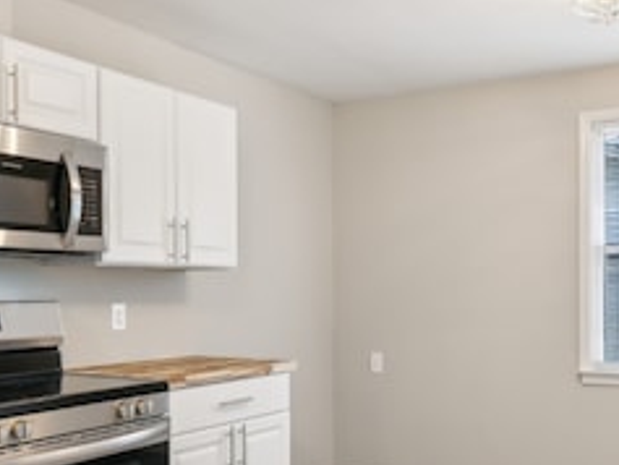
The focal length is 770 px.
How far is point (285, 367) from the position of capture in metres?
3.59

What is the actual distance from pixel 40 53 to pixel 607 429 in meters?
3.25

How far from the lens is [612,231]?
164 inches

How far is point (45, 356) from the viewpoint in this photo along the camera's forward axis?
325cm

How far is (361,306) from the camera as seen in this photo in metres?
5.01

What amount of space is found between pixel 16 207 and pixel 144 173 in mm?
632

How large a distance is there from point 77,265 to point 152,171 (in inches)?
20.5

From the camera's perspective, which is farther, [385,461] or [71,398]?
[385,461]

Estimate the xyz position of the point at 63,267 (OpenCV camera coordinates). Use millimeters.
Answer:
(-1004, 166, 3469)

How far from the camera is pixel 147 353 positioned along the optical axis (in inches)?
151

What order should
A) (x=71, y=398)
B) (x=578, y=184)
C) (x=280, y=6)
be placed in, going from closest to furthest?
(x=71, y=398) < (x=280, y=6) < (x=578, y=184)

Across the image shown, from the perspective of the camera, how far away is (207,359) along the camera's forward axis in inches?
152

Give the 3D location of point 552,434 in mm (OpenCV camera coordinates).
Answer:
(1400, 1166, 4181)

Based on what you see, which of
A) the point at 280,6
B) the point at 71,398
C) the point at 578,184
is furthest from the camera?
the point at 578,184

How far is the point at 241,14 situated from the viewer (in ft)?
12.0

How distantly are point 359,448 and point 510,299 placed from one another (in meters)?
1.43

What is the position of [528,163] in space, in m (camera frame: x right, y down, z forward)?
(1.30, -0.40, 4.41)

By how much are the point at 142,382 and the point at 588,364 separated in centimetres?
247

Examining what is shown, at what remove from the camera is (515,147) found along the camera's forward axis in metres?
4.46

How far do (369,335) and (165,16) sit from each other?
228 cm

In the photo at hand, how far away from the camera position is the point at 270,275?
463cm

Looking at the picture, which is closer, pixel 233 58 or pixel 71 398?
pixel 71 398

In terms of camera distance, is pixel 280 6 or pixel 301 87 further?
pixel 301 87
